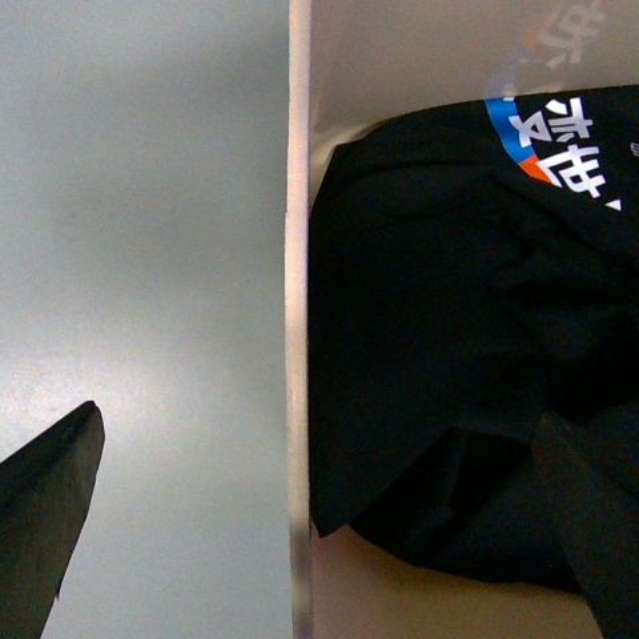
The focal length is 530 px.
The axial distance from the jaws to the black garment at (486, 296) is 0.158 metres.
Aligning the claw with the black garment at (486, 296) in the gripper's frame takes 0.100 metres right and 0.052 metres down.
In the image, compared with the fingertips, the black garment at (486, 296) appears higher.
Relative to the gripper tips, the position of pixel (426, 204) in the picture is higher.
